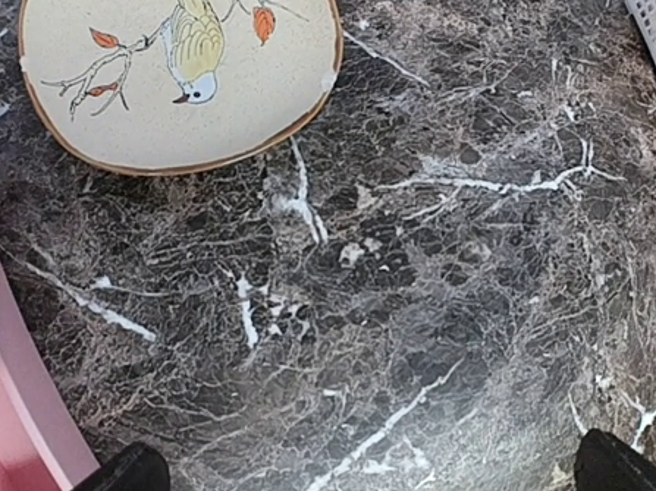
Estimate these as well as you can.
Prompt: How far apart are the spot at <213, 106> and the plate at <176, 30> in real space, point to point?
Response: 5.6 centimetres

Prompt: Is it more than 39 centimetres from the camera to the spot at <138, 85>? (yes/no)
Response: No

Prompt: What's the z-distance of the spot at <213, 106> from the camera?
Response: 27.8 centimetres

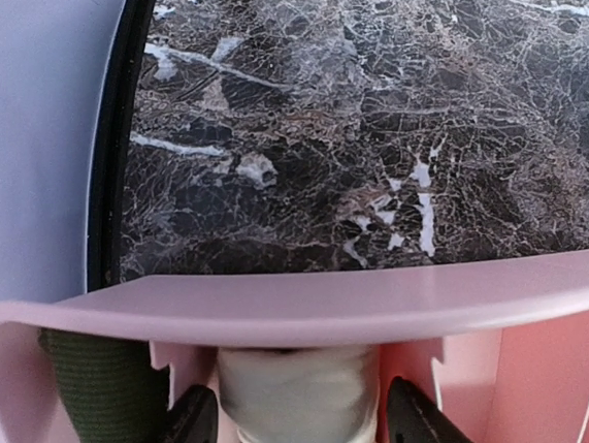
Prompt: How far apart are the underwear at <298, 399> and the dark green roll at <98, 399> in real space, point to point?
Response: 5.6 centimetres

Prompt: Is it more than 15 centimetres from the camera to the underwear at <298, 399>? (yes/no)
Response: No

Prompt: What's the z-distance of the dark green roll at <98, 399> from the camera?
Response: 8.0 centimetres

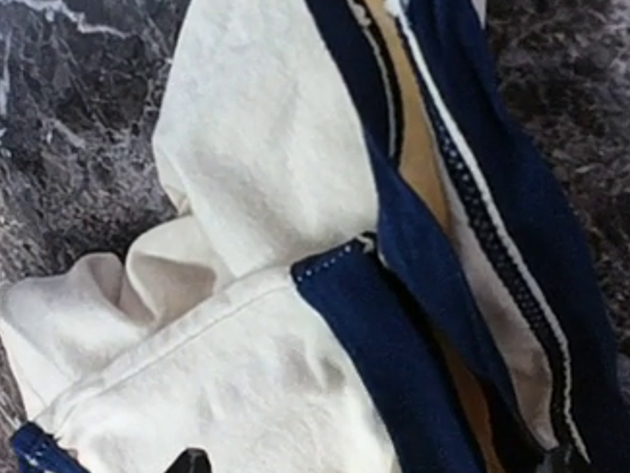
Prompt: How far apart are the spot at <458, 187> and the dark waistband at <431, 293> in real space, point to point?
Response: 1.7 centimetres

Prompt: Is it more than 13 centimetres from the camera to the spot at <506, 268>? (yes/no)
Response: No

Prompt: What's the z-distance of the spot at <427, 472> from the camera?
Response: 9.8 centimetres

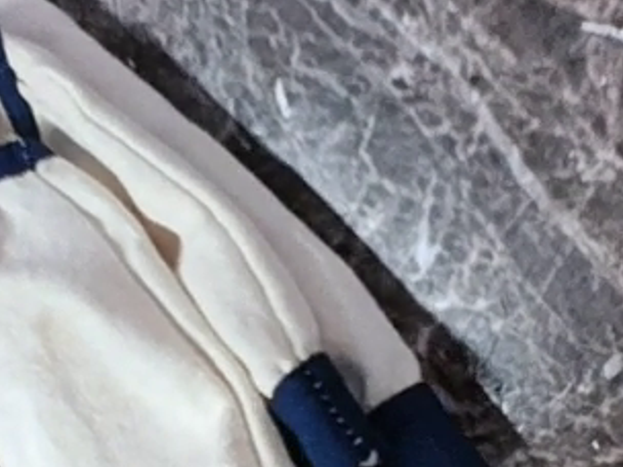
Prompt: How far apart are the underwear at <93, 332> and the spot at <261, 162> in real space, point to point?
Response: 3.7 centimetres

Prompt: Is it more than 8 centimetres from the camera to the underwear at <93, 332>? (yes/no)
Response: Yes

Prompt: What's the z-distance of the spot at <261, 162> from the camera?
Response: 11.0 centimetres

